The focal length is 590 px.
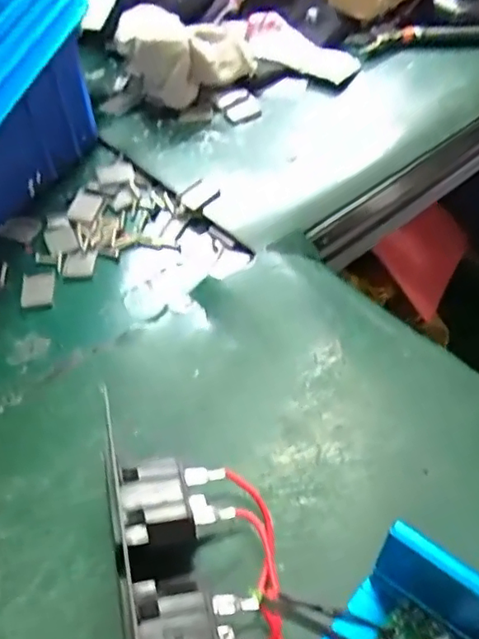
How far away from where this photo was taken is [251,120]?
0.453m

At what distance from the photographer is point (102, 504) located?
0.833 feet

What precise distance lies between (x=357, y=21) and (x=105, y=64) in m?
0.203

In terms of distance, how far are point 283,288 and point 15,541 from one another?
0.194 m

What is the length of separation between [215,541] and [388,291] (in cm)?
86.8

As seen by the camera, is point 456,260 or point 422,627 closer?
point 422,627

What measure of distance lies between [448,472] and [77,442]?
17.4cm

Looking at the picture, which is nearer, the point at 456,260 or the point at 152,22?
the point at 152,22

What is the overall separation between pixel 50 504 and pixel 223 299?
0.485 feet

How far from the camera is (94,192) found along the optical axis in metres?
0.406

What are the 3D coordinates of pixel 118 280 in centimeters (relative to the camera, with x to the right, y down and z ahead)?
(-7.3, -2.2, 35.5)

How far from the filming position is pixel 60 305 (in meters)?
0.342

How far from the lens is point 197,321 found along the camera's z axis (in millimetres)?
331

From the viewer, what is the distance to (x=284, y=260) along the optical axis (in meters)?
0.352

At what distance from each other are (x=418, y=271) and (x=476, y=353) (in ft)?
0.814

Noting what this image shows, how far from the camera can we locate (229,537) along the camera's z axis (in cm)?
24.0

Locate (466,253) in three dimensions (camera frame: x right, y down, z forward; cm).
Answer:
(42.3, -11.9, 114.0)

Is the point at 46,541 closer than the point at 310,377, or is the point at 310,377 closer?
the point at 46,541

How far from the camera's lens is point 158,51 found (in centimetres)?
43.0

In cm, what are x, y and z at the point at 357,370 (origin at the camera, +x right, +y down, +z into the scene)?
(6.0, 2.6, 30.0)

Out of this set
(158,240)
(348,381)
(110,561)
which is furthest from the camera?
(158,240)

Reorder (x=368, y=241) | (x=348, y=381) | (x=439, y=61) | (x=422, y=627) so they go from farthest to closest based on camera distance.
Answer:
(x=439, y=61)
(x=368, y=241)
(x=348, y=381)
(x=422, y=627)

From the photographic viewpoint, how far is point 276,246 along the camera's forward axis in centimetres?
35.6
